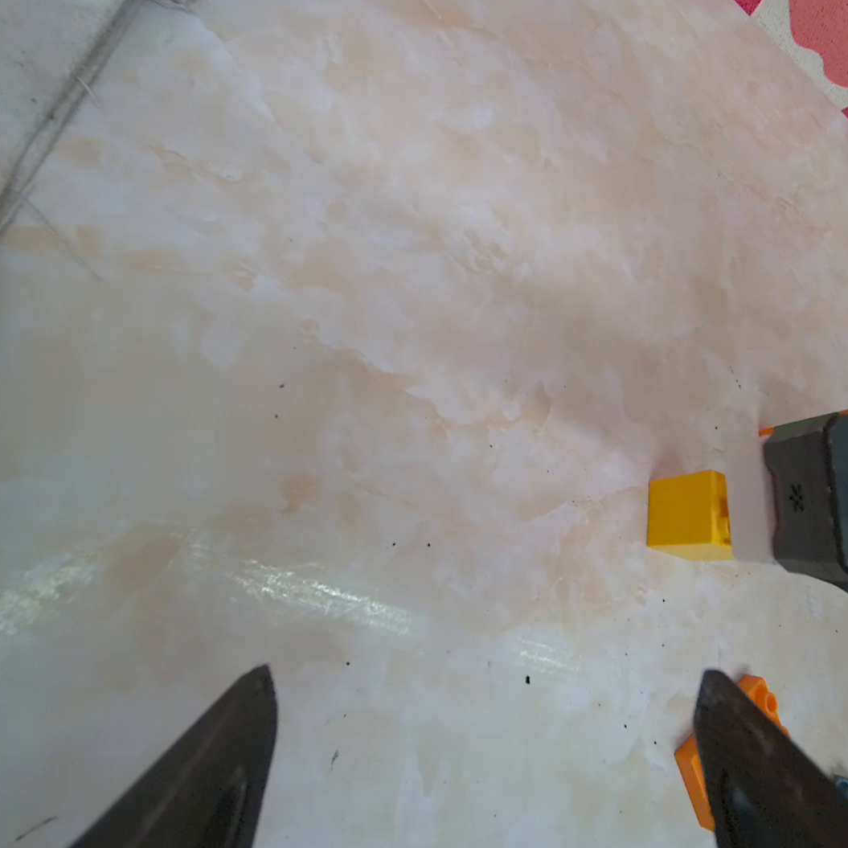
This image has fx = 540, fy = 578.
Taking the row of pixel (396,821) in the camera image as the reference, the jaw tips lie above it.
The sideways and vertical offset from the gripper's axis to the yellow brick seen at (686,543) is 9cm right and 9cm down.
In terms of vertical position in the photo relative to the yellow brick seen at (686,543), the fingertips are further down.
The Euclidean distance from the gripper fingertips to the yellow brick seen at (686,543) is 18cm.
